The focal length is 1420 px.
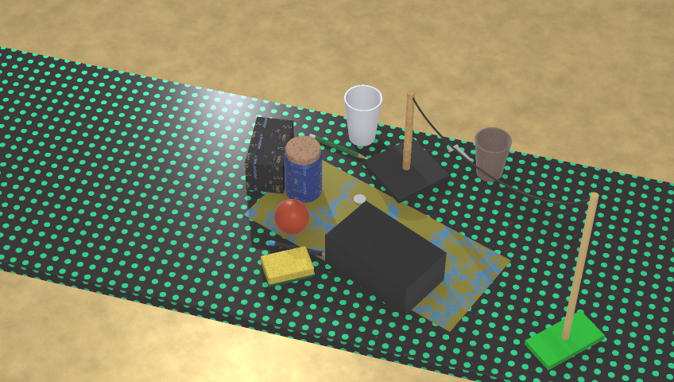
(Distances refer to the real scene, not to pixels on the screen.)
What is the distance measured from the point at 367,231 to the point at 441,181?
10.01 inches

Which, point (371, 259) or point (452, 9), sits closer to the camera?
point (371, 259)

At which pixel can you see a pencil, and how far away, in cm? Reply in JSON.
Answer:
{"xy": [338, 146], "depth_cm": 281.0}

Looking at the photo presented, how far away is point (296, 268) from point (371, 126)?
1.208 feet

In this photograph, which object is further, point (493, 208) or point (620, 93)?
point (620, 93)

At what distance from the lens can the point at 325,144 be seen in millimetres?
2823

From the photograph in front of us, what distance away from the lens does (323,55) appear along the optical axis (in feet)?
13.061

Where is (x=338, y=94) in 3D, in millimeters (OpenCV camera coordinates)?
(5, -263, 3872)

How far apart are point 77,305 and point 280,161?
0.907 meters

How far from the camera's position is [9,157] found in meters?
2.794

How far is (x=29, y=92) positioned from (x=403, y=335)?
3.178 ft

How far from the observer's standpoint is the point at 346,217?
8.489ft

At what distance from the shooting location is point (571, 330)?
8.190 feet

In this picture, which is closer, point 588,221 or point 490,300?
point 588,221

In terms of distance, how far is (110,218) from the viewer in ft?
8.813

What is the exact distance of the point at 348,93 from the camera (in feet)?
9.122

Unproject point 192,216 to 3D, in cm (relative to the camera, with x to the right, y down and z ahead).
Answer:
(-27.3, 4.9, 269.1)

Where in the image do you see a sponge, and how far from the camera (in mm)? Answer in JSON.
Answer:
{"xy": [287, 266], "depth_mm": 2575}

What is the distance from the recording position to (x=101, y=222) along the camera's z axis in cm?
267.9
